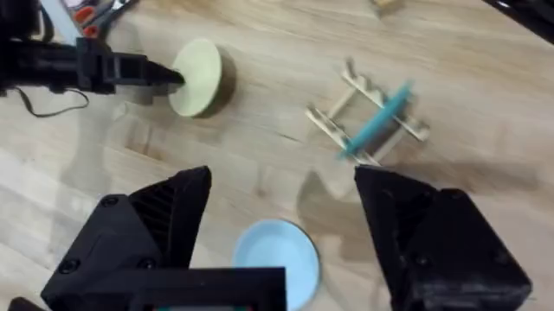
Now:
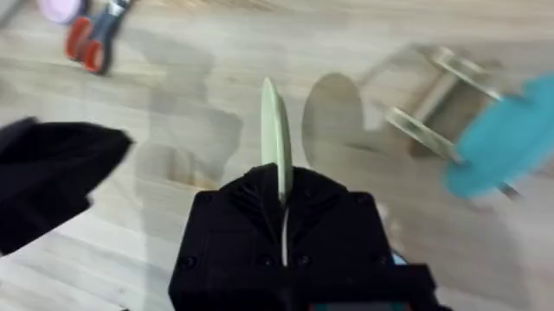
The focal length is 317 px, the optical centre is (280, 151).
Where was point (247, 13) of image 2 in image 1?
[218, 25]
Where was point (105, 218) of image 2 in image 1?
[56, 178]
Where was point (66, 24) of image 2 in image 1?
[75, 10]
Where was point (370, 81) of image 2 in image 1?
[299, 86]
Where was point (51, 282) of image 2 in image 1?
out of view
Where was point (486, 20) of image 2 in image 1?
[380, 54]
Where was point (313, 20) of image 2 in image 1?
[265, 37]
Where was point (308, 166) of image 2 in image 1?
[243, 146]
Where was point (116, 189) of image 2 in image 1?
[75, 152]
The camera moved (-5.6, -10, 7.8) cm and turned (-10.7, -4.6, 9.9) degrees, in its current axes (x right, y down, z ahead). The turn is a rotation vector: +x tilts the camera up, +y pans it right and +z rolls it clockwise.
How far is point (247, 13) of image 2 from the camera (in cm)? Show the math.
Same point in image 1: (218, 25)
Lens distortion: small
Corrected for the turn = (218, 25) rotated by (10.7, 4.6, -9.9) degrees = (212, -35)
Disparity in y = -35 - 13 = -48 px
Pixels from centre = -35 - 151 = -186 px
Depth = (focal length * move down - pixels from centre * move ahead) / disparity = (317 * (-10) - (-186) * 7.8) / (-48) = (-3170 - (-1450.8)) / (-48) = -1719.2 / (-48) = 35.8 cm
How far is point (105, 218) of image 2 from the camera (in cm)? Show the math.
Same point in image 1: (56, 178)
Lens distortion: small
Corrected for the turn = (56, 178) rotated by (10.7, 4.6, -9.9) degrees = (96, 153)
Disparity in y = 153 - 218 = -65 px
Pixels from centre = 153 - 151 = 2 px
Depth = (focal length * move down - pixels from centre * move ahead) / disparity = (317 * (-10) - 2 * 7.8) / (-65) = (-3170 - 15.6) / (-65) = -3185.6 / (-65) = 49.0 cm
